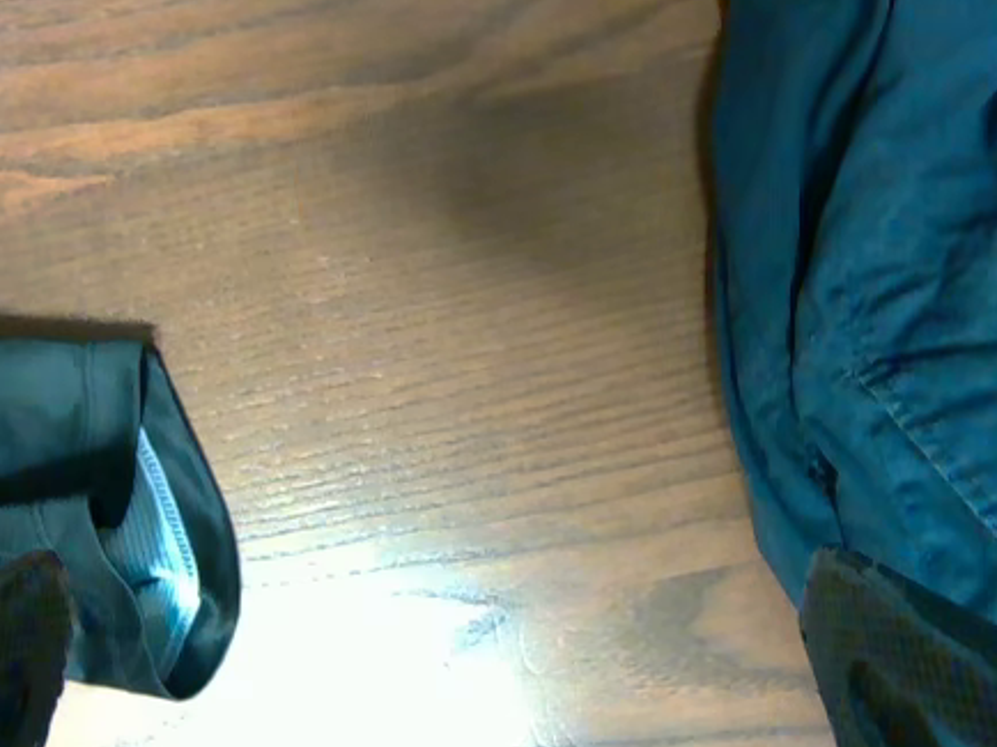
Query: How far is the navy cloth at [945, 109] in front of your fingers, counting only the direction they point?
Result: 7 inches
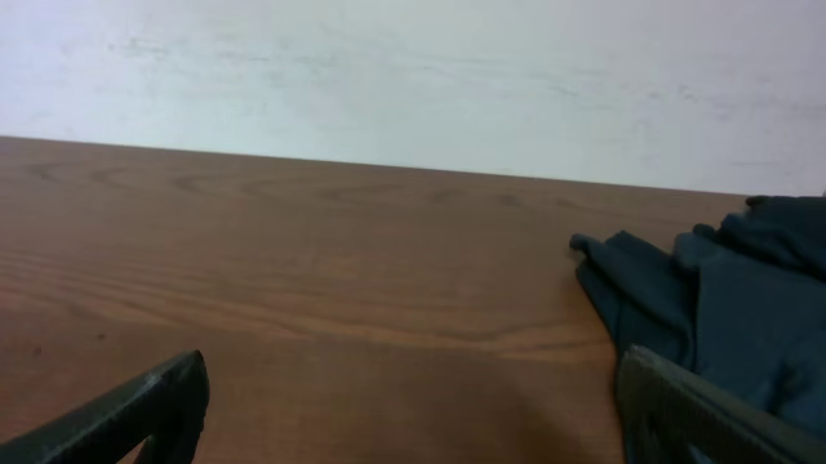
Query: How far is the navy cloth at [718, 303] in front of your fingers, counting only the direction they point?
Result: 8 inches
